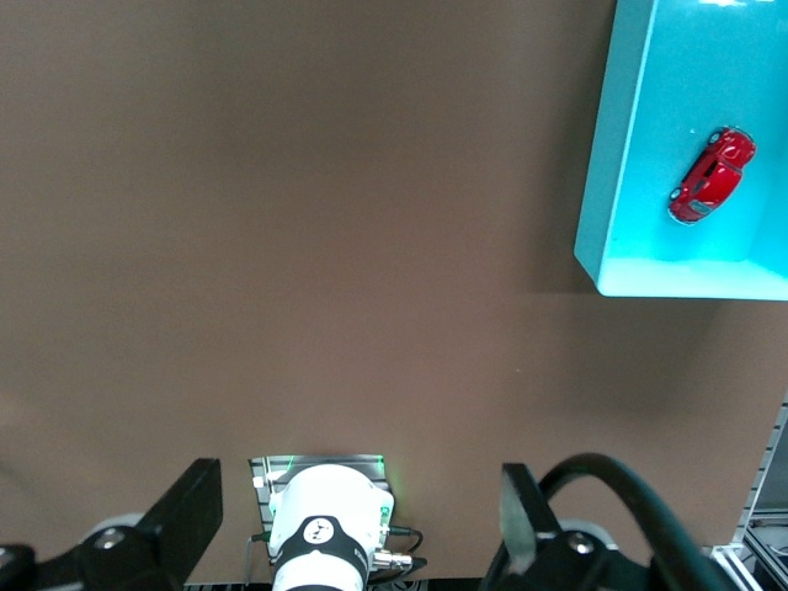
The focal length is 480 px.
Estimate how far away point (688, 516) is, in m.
0.754
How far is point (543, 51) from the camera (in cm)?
49.7
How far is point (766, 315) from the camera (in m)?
0.619
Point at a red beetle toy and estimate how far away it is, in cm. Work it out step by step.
Location: (712, 177)
Edges: (695, 165), (732, 191)
Apparent span = √((732 − 695)² + (191 − 165)²) = 45 px
Actual span ≈ 4.8 cm
Distance from the camera = focal length × actual span ÷ apparent span = 480 × 4.8 ÷ 45 = 51.2 cm
